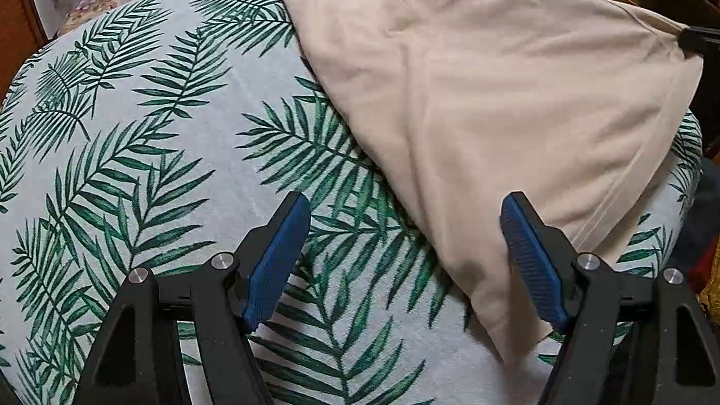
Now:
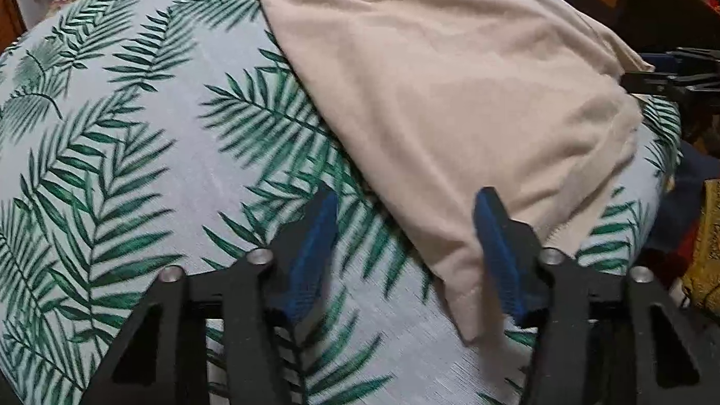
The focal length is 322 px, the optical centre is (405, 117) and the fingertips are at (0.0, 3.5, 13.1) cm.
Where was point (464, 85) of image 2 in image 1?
[495, 105]
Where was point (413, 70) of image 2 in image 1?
[445, 92]
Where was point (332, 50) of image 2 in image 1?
[365, 75]
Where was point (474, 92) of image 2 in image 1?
[505, 112]
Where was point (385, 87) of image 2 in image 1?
[419, 112]
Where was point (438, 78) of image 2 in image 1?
[471, 99]
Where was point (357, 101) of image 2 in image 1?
[392, 128]
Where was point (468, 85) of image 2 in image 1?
[499, 105]
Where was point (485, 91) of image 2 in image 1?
[515, 110]
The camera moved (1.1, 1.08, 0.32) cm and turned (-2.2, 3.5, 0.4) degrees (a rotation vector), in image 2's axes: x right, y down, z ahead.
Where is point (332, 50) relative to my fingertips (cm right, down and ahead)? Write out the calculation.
Match in image 1: (365, 75)
Lens distortion: too large to triangulate
Depth ≈ 17.3 cm
Right of the camera ≈ -4.1 cm
Down from the camera ≈ -3.7 cm
From the fingertips = (right, down, depth) − fingertips = (-4.1, -3.7, 17.3) − (0.0, 3.5, 13.1) = (-4.1, -7.2, 4.2) cm
If I closed now, would that point be between the fingertips? no
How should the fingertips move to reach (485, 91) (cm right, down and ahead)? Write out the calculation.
Match in image 1: (515, 110)
Lens distortion: small
Without the rotation = (515, 110) rotated by (2.2, -3.5, -0.4) degrees = (494, 97)
Parallax in x = 494 − 485 = 9 px, too small to triangulate
Depth ≈ 15.8 cm
Right of the camera = (x − centre x) × depth ÷ focal length = (485 − 405) × 15.8 ÷ 322 = 3.9 cm
Down from the camera = (y − centre y) × depth ÷ focal length = (91 − 117) × 15.8 ÷ 322 = -1.3 cm
From the fingertips = (right, down, depth) − fingertips = (3.9, -1.3, 15.8) − (0.0, 3.5, 13.1) = (3.9, -4.8, 2.7) cm
If I closed now, would that point be between the fingertips? no
